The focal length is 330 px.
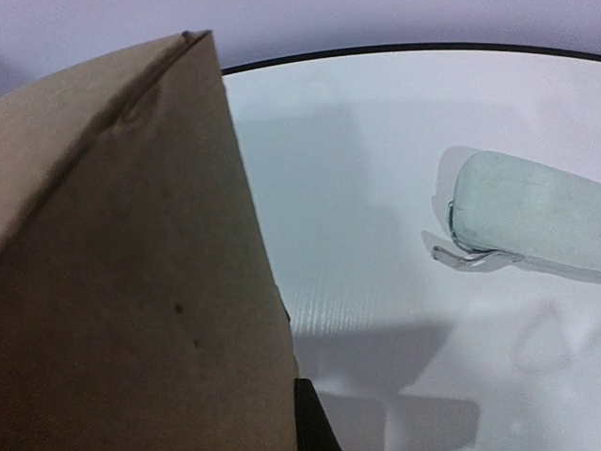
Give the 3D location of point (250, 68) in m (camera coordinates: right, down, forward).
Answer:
(-0.067, -0.215, 0.406)

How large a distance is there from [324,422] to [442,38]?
16.38 inches

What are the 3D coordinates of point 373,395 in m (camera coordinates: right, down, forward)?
(0.053, 0.122, 0.209)

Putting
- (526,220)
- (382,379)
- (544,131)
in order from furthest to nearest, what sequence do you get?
(544,131) → (382,379) → (526,220)

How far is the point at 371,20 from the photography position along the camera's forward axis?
32.7cm

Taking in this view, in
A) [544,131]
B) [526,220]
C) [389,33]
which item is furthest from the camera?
[389,33]

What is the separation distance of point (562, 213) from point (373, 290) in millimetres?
152

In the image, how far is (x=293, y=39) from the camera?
369 millimetres

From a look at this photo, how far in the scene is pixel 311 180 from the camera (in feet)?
0.955

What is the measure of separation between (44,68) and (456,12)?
65.0 centimetres

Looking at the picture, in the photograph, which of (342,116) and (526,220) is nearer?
(526,220)

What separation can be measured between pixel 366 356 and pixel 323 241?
98 mm

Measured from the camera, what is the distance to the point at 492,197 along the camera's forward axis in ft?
0.627

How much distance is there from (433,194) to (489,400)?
6.60 inches

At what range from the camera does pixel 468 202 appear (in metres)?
0.198

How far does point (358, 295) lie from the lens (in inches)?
9.48

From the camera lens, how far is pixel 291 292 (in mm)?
256

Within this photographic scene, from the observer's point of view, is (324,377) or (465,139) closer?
(324,377)

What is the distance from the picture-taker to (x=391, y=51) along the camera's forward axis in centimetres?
35.0

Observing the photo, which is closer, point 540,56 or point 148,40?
point 540,56

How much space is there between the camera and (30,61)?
0.387 m

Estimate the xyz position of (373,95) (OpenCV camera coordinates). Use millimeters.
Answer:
(75, -133, 311)

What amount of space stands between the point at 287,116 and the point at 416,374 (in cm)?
27.0
